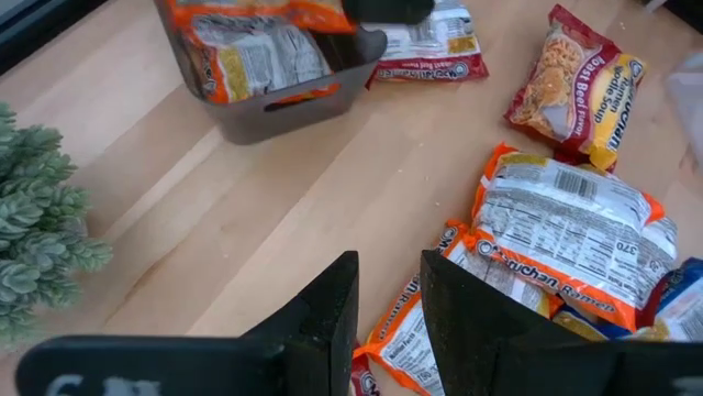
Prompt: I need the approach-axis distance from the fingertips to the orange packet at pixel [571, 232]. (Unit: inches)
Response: 5.6in

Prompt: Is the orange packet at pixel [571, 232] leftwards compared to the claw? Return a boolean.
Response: false

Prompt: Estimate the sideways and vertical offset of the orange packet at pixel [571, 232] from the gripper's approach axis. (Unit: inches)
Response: right: 5.9in and down: 2.2in

